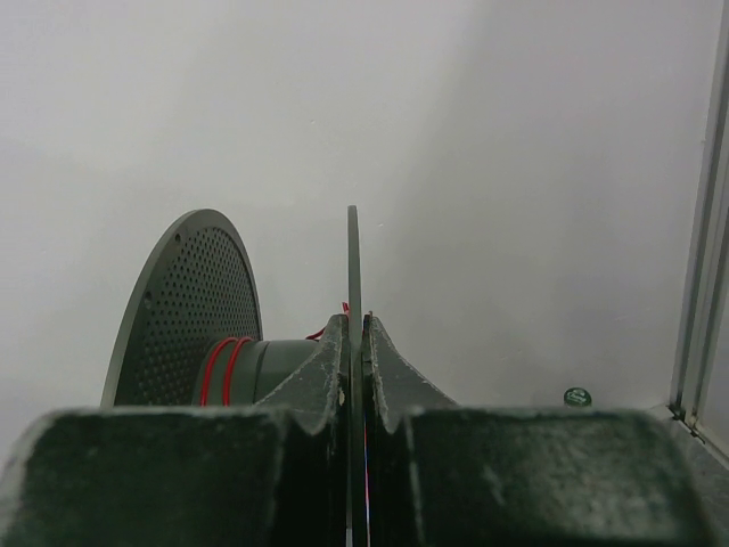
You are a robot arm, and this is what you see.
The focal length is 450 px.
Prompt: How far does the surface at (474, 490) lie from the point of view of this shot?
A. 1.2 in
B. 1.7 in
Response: A

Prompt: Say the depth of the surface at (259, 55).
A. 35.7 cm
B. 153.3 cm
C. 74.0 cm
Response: A

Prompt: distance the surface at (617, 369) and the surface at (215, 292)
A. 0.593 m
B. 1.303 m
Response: A

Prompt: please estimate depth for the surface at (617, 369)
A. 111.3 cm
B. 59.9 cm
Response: B

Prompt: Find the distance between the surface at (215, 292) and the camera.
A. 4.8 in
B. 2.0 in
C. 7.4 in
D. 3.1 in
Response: C

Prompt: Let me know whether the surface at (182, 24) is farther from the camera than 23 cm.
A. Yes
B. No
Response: A

